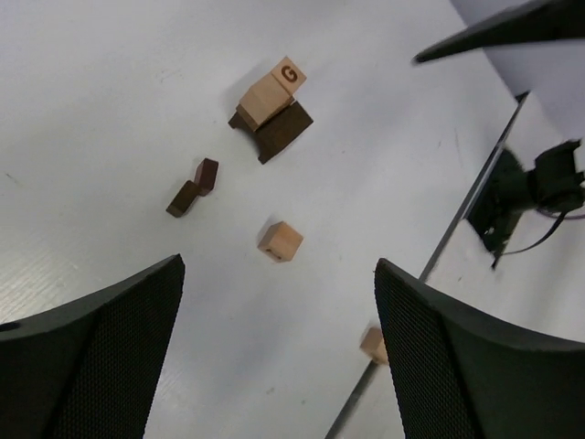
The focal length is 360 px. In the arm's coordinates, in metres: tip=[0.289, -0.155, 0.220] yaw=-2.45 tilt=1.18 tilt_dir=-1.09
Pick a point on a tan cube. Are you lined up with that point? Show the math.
Tan cube: at (281, 241)
Spot straight below the gripper: (180, 290)
Error right in the image ≈ 0.089 m
Error up in the image ≈ 0.051 m
Image right, in the arm's axes = (cos(yaw), sin(yaw)) = (cos(-2.45), sin(-2.45)) = (-0.770, -0.638)
Image up, in the arm's axes = (-sin(yaw), cos(yaw)) = (0.638, -0.770)
Move = error right * image right + error up * image up = 0.089 * (-0.770, -0.638) + 0.051 * (0.638, -0.770) = (-0.036, -0.096) m
Target = tip + move = (0.289, -0.155) + (-0.036, -0.096) = (0.253, -0.251) m
Length of the move = sqrt((-0.036)^2 + (-0.096)^2) = 0.103 m
Lined up (within 0.02 m)? 0.103 >= 0.02, so no
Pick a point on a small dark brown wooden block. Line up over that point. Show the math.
Small dark brown wooden block: at (206, 174)
Spot straight below the gripper: (180, 290)
Error right in the image ≈ 0.008 m
Error up in the image ≈ 0.107 m
Image right, in the arm's axes = (cos(yaw), sin(yaw)) = (cos(-2.45), sin(-2.45)) = (-0.770, -0.638)
Image up, in the arm's axes = (-sin(yaw), cos(yaw)) = (0.638, -0.770)
Move = error right * image right + error up * image up = 0.008 * (-0.770, -0.638) + 0.107 * (0.638, -0.770) = (0.062, -0.087) m
Target = tip + move = (0.289, -0.155) + (0.062, -0.087) = (0.351, -0.242) m
Length of the move = sqrt(0.062^2 + (-0.087)^2) = 0.107 m
Lined up before moving (within 0.02 m)? 0.107 >= 0.02, so no
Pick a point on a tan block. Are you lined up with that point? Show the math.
Tan block: at (287, 73)
Spot straight below the gripper: (180, 290)
Error right in the image ≈ 0.068 m
Error up in the image ≈ 0.208 m
Image right, in the arm's axes = (cos(yaw), sin(yaw)) = (cos(-2.45), sin(-2.45)) = (-0.770, -0.638)
Image up, in the arm's axes = (-sin(yaw), cos(yaw)) = (0.638, -0.770)
Move = error right * image right + error up * image up = 0.068 * (-0.770, -0.638) + 0.208 * (0.638, -0.770) = (0.080, -0.204) m
Target = tip + move = (0.289, -0.155) + (0.080, -0.204) = (0.369, -0.359) m
Length of the move = sqrt(0.080^2 + (-0.204)^2) = 0.219 m
Lined up (within 0.02 m)? 0.219 >= 0.02, so no
